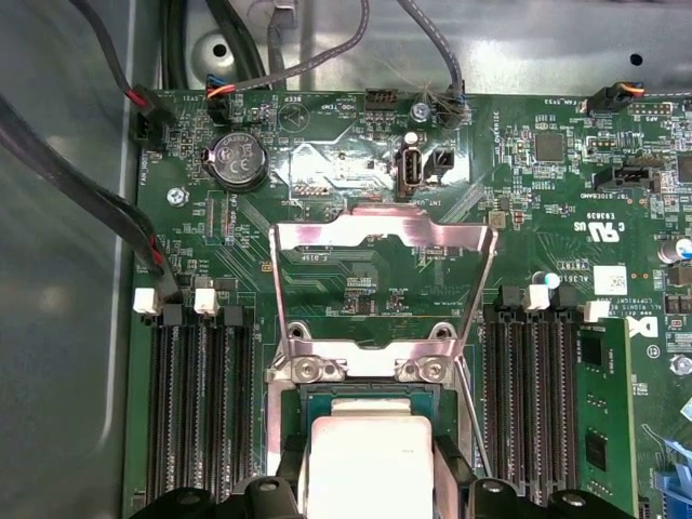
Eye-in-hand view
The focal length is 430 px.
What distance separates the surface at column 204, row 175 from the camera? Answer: approximately 166 mm
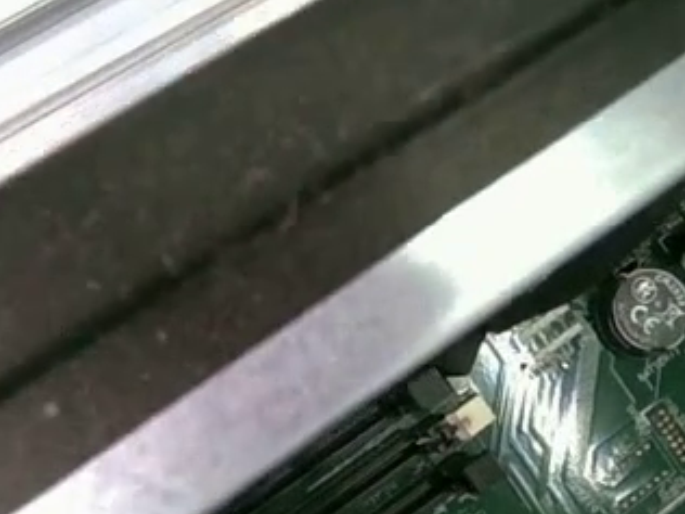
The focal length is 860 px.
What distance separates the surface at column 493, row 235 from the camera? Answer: approximately 45 mm
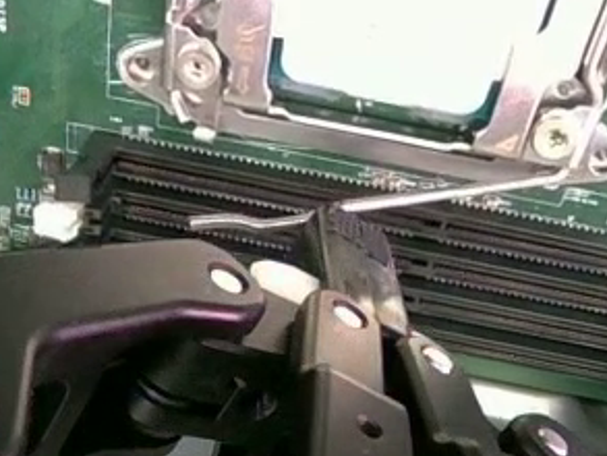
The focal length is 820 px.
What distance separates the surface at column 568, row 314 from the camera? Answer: approximately 185 mm
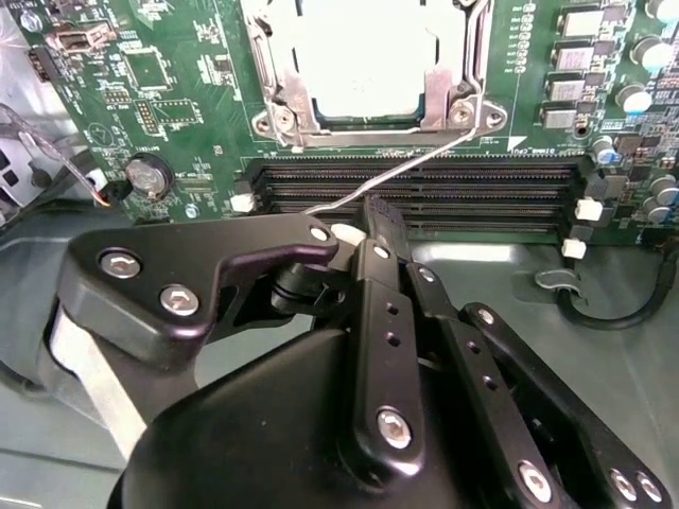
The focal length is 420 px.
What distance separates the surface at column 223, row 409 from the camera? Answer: approximately 62 mm
